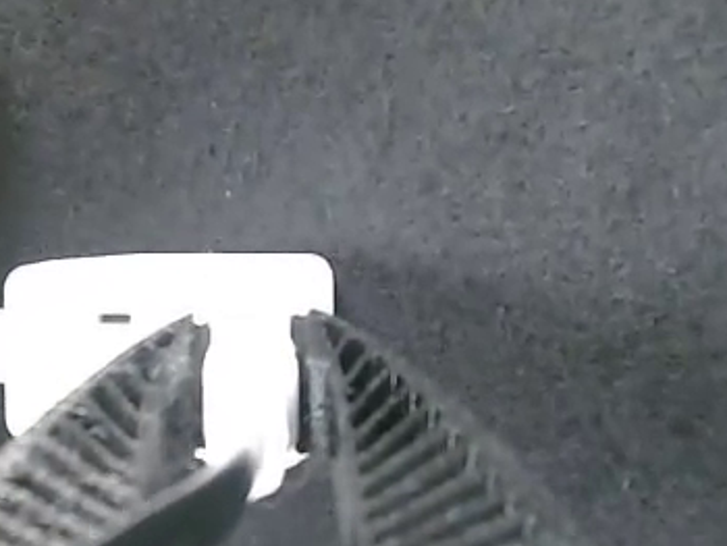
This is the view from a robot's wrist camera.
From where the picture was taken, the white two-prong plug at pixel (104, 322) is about 14 centimetres away.
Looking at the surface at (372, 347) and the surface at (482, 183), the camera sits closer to the surface at (372, 347).
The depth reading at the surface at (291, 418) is 13 centimetres.
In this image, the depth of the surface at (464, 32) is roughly 14 centimetres.
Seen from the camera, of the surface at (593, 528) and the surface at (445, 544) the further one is the surface at (593, 528).
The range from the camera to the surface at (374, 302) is 15 centimetres.
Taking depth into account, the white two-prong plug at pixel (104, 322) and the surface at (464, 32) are 7 centimetres apart.
